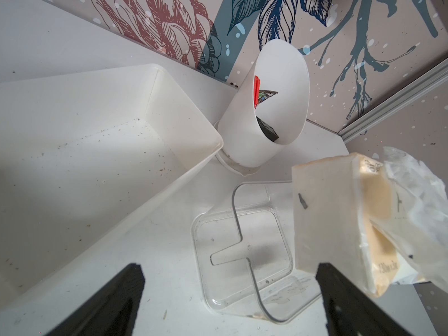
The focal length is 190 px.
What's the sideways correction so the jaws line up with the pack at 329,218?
7.3 centimeters right to line up with the pack at 329,218.
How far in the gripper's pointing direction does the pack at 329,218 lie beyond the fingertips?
That'd be 4.5 centimeters.
